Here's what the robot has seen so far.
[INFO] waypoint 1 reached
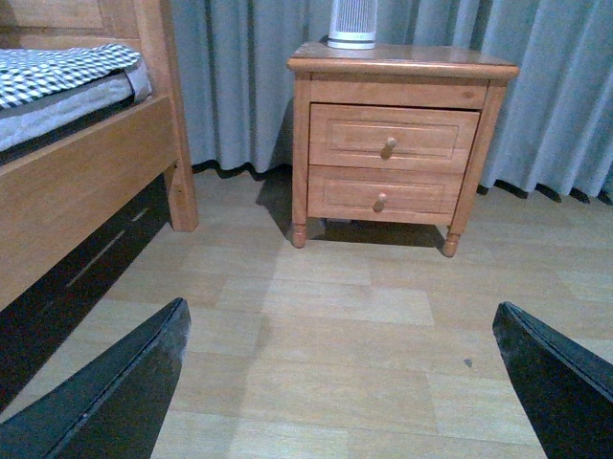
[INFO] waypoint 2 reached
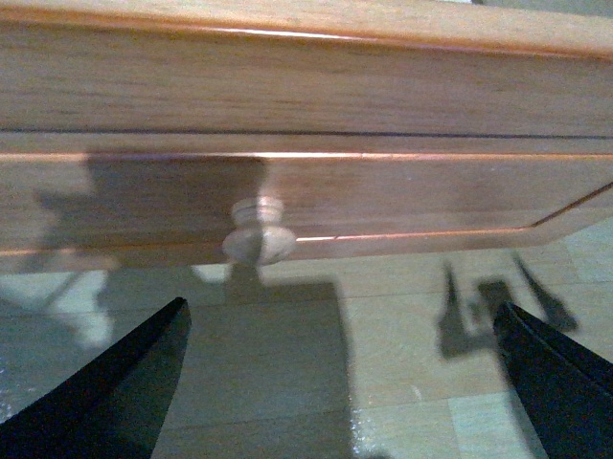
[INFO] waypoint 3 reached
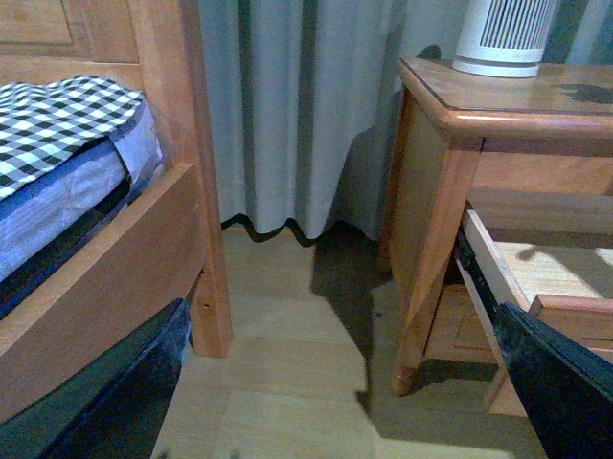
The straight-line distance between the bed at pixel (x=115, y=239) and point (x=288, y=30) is 63.6 cm.
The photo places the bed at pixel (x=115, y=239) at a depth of 33.1 cm.
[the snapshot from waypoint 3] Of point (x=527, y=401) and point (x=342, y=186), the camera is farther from point (x=342, y=186).
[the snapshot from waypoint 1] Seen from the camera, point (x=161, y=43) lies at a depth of 80.4 cm.
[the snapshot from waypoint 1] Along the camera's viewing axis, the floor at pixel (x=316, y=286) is 91.3 cm out.
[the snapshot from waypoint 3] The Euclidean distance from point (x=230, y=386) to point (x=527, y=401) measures 63.8 cm.
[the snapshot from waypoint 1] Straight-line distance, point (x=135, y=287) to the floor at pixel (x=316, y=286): 41.9 cm.
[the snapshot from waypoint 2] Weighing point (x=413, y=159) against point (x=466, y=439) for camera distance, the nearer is point (x=413, y=159).
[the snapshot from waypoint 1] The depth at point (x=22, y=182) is 49.8 cm.
